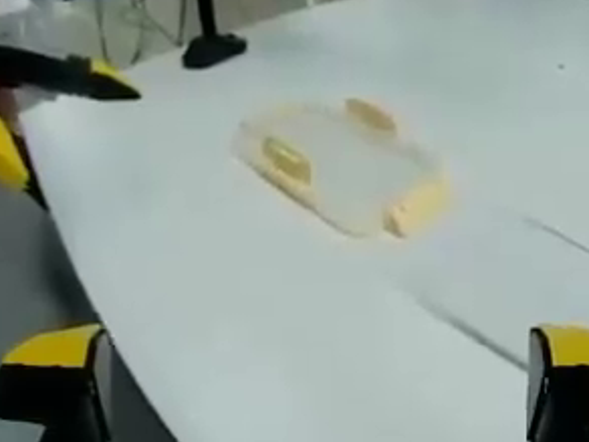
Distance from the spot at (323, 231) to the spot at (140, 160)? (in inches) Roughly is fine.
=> About 8 in.
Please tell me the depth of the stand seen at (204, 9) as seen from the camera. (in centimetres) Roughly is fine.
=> That's 86 cm.
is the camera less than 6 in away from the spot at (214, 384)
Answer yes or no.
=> no
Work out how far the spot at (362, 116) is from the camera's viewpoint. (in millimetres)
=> That's 374 mm.
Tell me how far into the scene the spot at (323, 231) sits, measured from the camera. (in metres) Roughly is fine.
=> The spot at (323, 231) sits about 0.30 m away.
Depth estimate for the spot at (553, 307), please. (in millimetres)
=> 223 mm.
